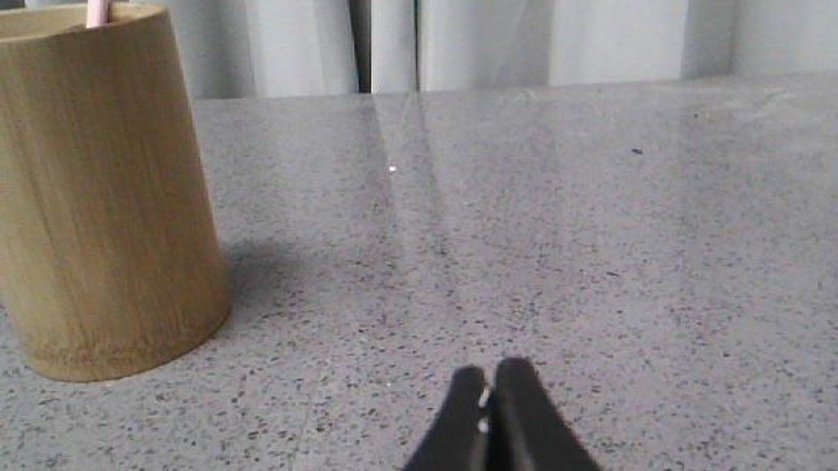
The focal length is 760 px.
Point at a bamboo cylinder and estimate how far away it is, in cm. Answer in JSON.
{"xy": [114, 288], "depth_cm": 27.3}
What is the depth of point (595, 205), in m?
0.42
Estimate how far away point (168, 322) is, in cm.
29.0
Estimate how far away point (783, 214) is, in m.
0.40
